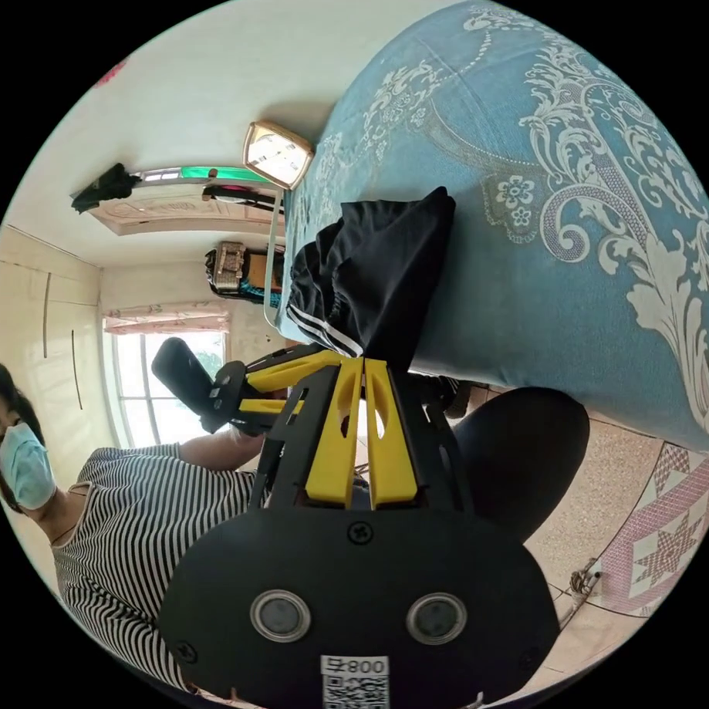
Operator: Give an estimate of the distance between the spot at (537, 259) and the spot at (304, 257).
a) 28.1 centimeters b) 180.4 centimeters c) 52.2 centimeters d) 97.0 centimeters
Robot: c)
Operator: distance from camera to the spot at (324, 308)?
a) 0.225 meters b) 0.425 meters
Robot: b)
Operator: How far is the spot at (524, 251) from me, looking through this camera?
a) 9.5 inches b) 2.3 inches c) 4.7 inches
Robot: c)
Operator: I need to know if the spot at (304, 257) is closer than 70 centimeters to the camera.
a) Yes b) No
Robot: a)
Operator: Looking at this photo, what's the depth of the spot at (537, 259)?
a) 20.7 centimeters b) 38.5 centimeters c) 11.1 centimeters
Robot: c)
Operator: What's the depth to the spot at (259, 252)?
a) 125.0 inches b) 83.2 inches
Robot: b)
